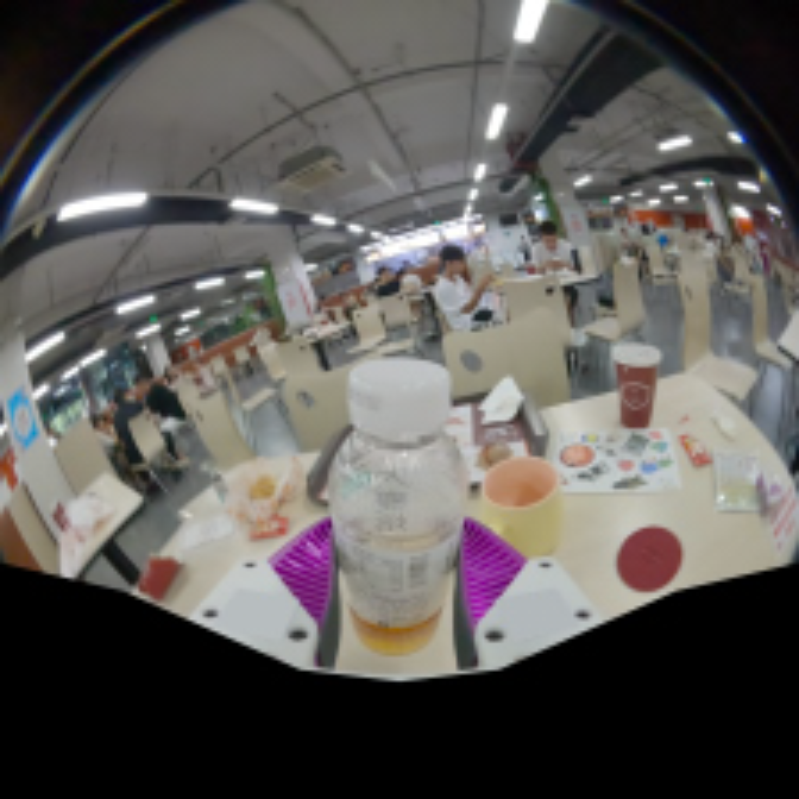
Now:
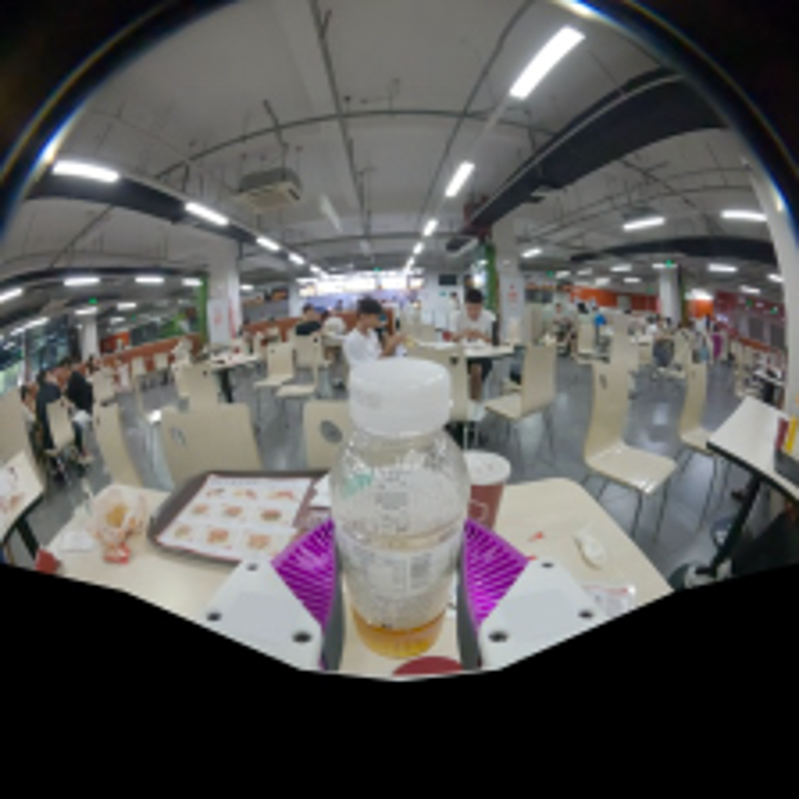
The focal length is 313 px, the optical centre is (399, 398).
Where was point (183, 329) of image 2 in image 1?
[256, 321]
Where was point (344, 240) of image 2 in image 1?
[397, 201]
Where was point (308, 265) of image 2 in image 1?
[368, 232]
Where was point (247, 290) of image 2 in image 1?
[313, 269]
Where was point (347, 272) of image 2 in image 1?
[408, 231]
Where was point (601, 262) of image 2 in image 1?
[648, 183]
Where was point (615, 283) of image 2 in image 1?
[666, 203]
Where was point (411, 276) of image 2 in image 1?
[472, 222]
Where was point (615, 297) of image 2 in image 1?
[669, 217]
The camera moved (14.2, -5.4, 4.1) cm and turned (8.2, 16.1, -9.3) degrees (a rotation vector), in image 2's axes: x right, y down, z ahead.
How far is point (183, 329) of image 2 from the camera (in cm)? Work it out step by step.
In image 1: (256, 321)
Lens distortion: too large to triangulate
Depth ≈ 635.7 cm
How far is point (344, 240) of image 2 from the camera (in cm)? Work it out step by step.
In image 1: (397, 201)
Lens distortion: too large to triangulate
Depth ≈ 695.6 cm
